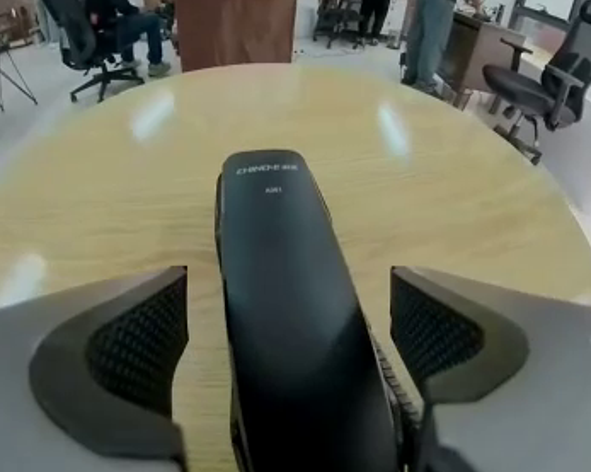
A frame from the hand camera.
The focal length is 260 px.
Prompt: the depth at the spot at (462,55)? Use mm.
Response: Approx. 1499 millimeters

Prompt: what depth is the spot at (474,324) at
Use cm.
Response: Approx. 6.5 centimeters

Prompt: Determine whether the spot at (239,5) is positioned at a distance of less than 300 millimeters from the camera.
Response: No

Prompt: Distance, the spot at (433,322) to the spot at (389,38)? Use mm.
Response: Approx. 4186 millimeters

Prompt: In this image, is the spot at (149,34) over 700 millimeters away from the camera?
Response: Yes

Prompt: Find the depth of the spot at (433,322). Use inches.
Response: Approx. 3.3 inches

